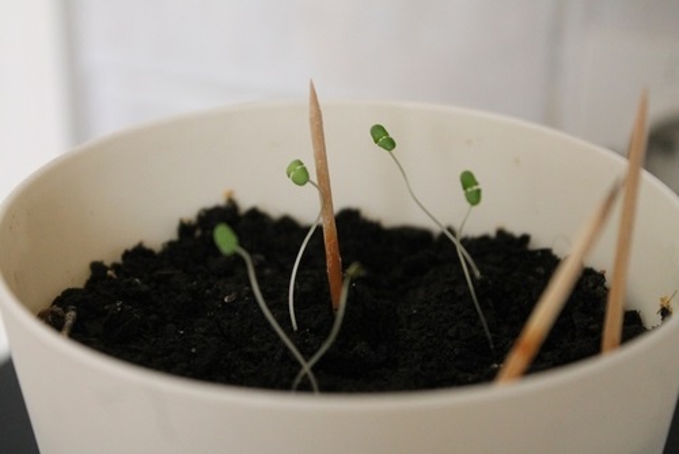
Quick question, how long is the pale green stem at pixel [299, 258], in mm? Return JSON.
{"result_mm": 28}
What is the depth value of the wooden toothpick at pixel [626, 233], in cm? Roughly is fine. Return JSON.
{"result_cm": 21}
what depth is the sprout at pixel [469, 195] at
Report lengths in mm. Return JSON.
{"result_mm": 263}
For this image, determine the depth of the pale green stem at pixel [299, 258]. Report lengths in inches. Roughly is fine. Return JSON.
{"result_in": 11}
